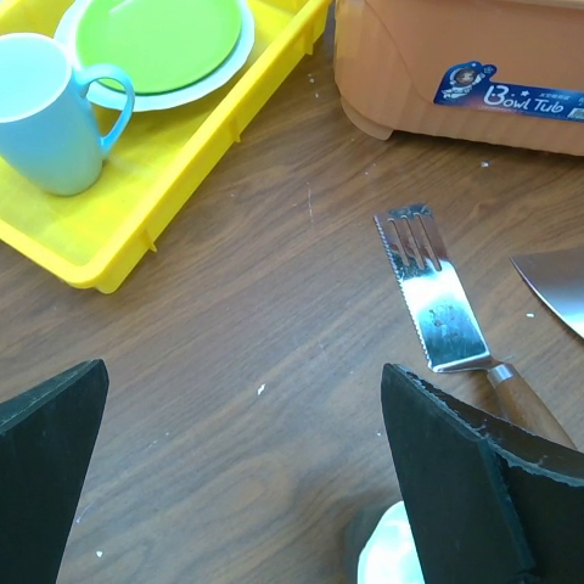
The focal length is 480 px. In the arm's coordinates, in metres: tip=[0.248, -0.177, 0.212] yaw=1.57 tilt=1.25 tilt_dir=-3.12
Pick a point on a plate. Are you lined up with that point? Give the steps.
Plate: pixel (167, 43)
Spot straight below the gripper: (267, 445)
Gap right in the picture ≈ -0.087 m
Gap up in the picture ≈ 0.338 m
Picture right, in the arm's axes = (cos(yaw), sin(yaw)) = (cos(1.57), sin(1.57)) = (0.001, 1.000)
Picture up, in the arm's axes = (-sin(yaw), cos(yaw)) = (-1.000, 0.001)
Move = gap right × picture right + gap up × picture up = -0.087 × (0.001, 1.000) + 0.338 × (-1.000, 0.001) = (-0.338, -0.087) m
Goal = tip + move = (0.248, -0.177) + (-0.338, -0.087) = (-0.090, -0.264) m
Distance to move = √((-0.338)² + (-0.087)²) = 0.349 m
Lined up (within 0.02 m)? 0.349 ≥ 0.02, so no
